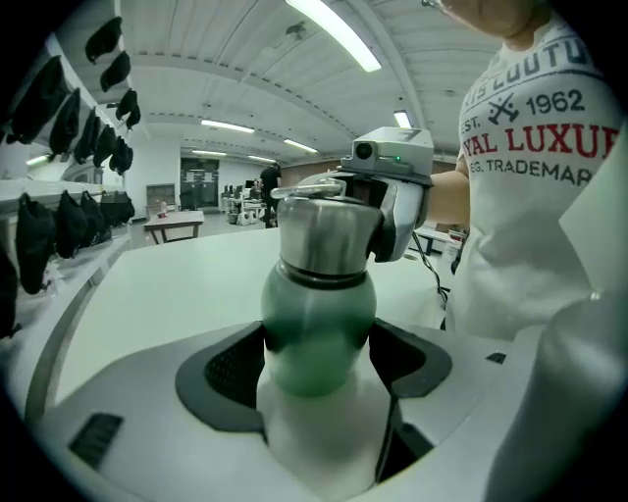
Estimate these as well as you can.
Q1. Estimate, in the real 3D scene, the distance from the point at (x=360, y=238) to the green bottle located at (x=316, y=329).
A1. 5.5 cm

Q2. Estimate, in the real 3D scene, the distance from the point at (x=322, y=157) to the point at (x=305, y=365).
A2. 561.2 cm

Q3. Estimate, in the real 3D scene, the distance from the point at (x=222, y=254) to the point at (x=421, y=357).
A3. 39.0 cm

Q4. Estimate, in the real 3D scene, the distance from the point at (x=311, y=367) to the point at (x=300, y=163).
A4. 573.4 cm

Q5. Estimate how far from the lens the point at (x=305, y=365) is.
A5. 8.4 cm

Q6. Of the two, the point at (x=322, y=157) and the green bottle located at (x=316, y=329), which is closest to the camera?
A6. the green bottle located at (x=316, y=329)

